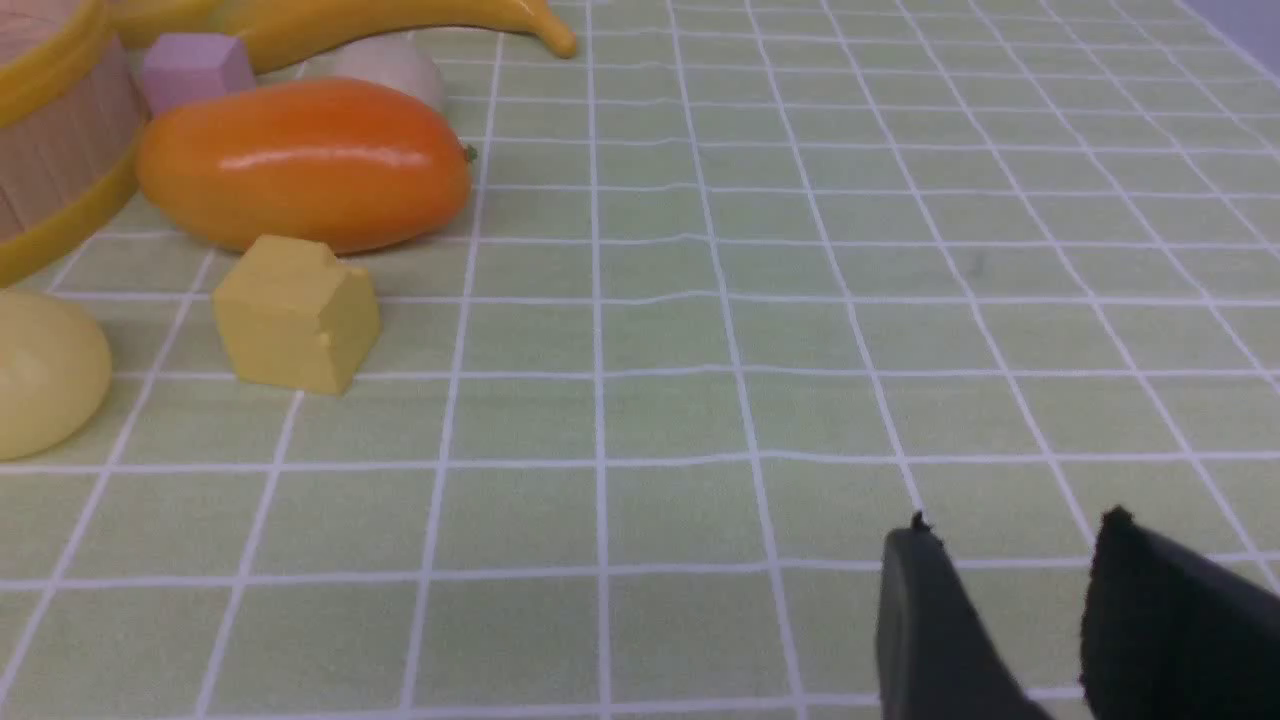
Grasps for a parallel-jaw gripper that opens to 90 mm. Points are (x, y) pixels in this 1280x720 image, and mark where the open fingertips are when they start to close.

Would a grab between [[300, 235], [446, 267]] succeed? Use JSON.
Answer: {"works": false, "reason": "misses"}

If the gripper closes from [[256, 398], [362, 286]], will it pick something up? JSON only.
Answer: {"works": true}

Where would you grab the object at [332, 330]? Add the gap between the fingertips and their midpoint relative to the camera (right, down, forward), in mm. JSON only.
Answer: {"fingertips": [[204, 327], [414, 347]], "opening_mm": 70, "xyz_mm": [-115, -13, 299]}

